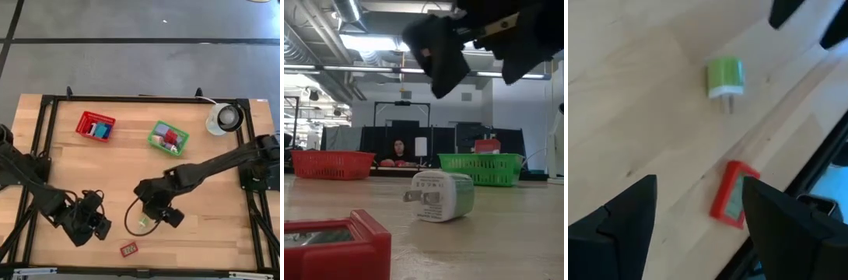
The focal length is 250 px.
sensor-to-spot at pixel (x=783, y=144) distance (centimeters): 32.4
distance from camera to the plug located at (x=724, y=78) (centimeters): 23.9
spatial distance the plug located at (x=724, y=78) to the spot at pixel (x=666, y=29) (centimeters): 7.1
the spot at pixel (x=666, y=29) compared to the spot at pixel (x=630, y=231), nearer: spot at pixel (x=630, y=231)
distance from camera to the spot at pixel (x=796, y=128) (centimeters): 34.0
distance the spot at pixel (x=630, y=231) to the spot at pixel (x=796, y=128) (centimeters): 30.7
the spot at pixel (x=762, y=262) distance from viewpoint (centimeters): 8.9
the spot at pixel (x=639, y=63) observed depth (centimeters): 21.6
